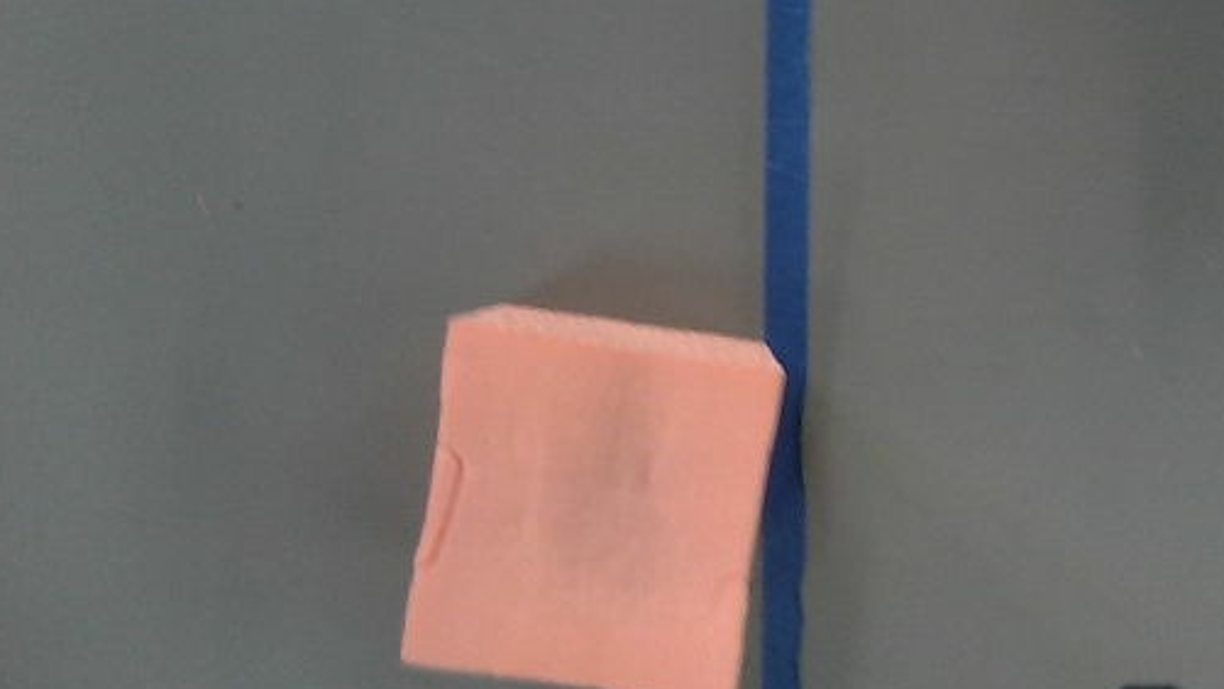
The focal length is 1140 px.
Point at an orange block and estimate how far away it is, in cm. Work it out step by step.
Position in the image: (585, 558)
Opposite edges: (433, 480), (756, 529)
Apparent size = sqrt((756 - 433)^2 + (529 - 480)^2) = 327 px
Physical size: about 5.7 cm
Distance = focal length * physical size / apparent size = 1140 * 5.7 / 327 = 19.9 cm
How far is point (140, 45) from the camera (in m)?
0.249
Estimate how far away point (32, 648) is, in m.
0.261
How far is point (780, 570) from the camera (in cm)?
25.9
